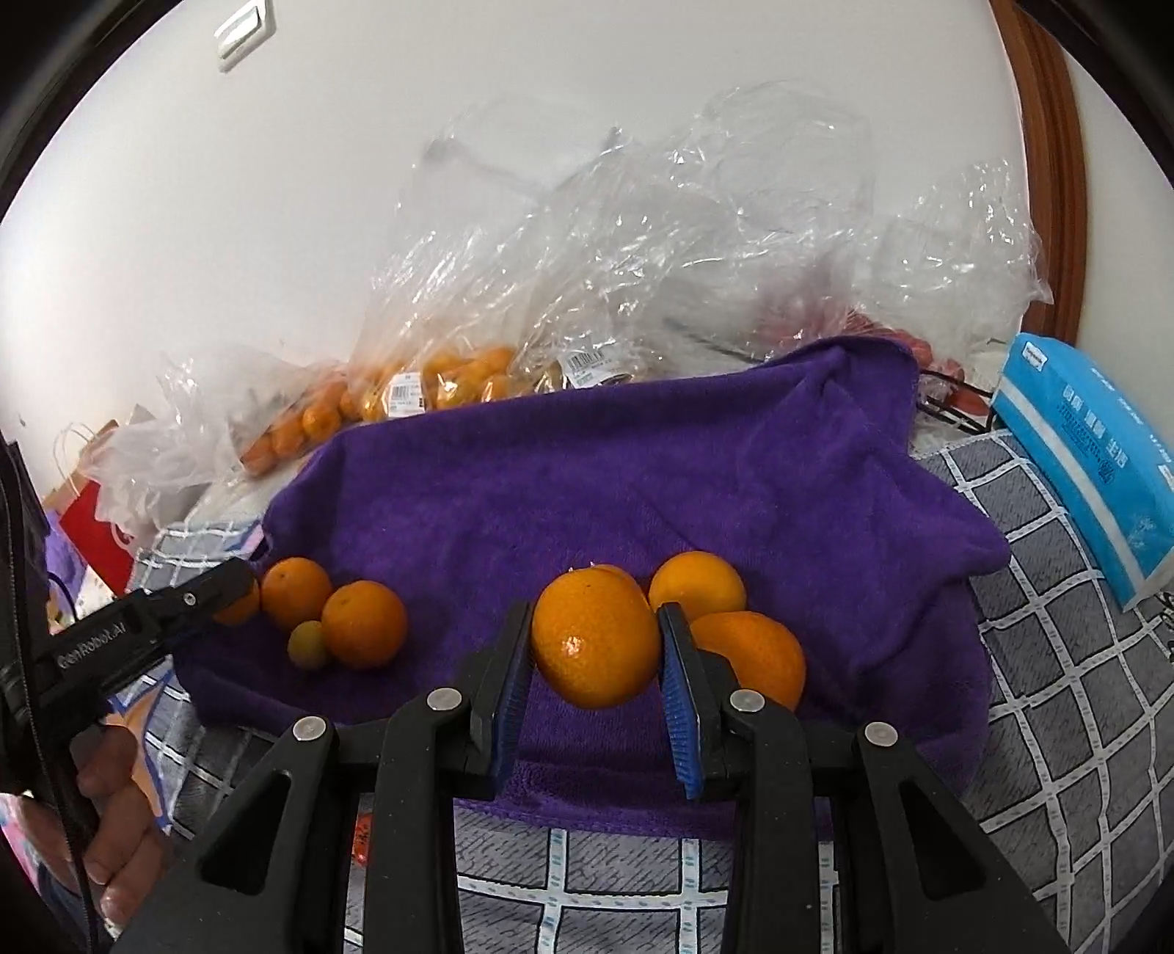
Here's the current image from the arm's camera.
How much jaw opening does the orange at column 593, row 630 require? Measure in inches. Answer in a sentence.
The true width of the orange at column 593, row 630 is 1.1 in.
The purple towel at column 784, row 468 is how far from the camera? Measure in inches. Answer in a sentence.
The purple towel at column 784, row 468 lies at roughly 7.9 in from the camera.
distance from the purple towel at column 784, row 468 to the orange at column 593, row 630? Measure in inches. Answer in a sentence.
The distance of the purple towel at column 784, row 468 from the orange at column 593, row 630 is about 5.6 in.
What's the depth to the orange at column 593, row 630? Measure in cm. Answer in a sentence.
The orange at column 593, row 630 lies at roughly 9.7 cm from the camera.
